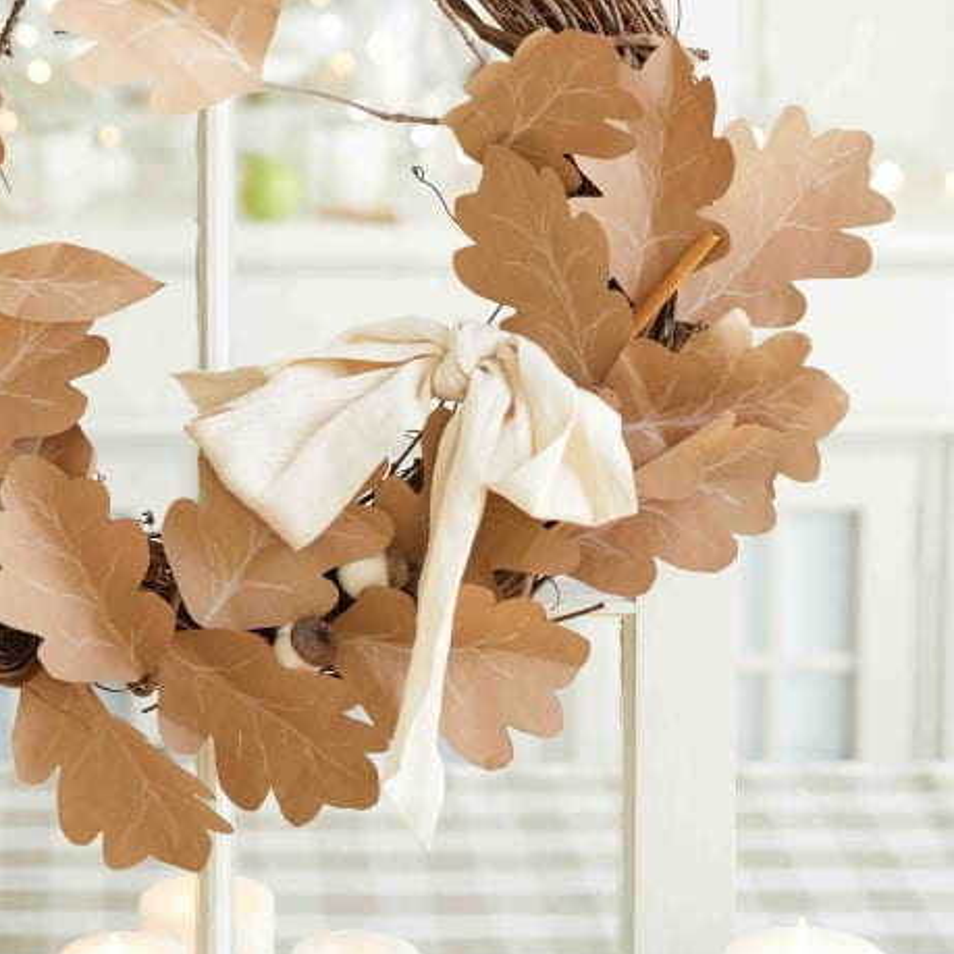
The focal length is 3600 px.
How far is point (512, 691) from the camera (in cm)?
156.5
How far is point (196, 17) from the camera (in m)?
1.555
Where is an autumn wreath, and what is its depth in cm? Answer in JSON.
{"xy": [300, 460], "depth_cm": 154.0}
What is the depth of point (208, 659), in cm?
156.1
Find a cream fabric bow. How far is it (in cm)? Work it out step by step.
Location: (481, 452)
Endpoints: (348, 333), (441, 805)
Size in the image = sqrt((441 - 348)**2 + (805 - 333)**2) = 481 px
Actual size ~ 20.6 cm
Depth = focal length * actual size / size in the image = 3600 * 20.6 / 481 = 154.2 cm
